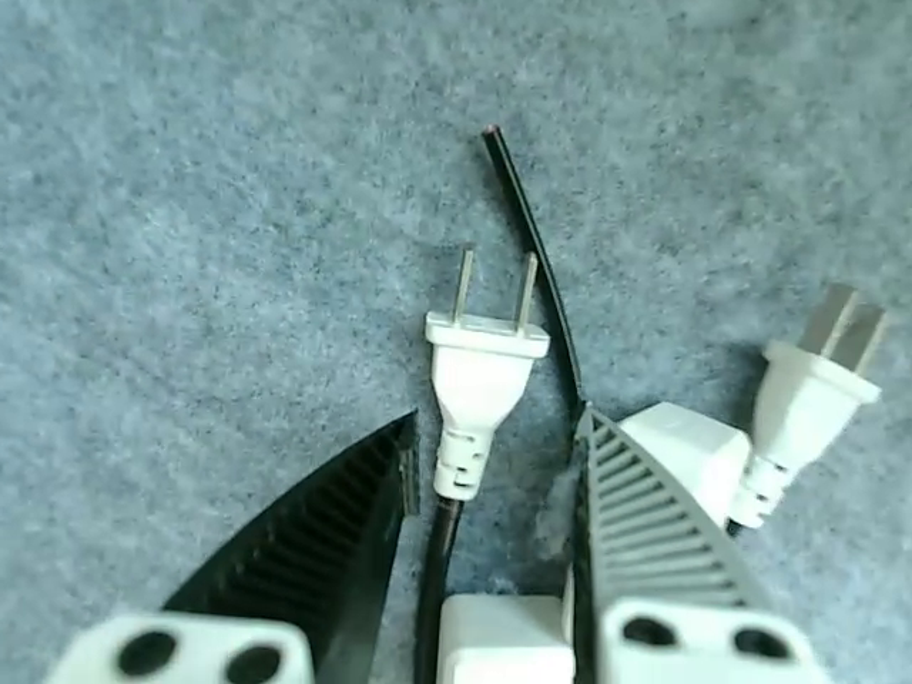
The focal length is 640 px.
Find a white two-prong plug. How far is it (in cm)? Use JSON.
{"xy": [478, 374], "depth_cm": 12.1}
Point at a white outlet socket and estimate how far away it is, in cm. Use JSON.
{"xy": [687, 446], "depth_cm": 12.2}
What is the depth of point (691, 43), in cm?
12.1
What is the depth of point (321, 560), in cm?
9.4
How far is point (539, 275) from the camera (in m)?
0.129
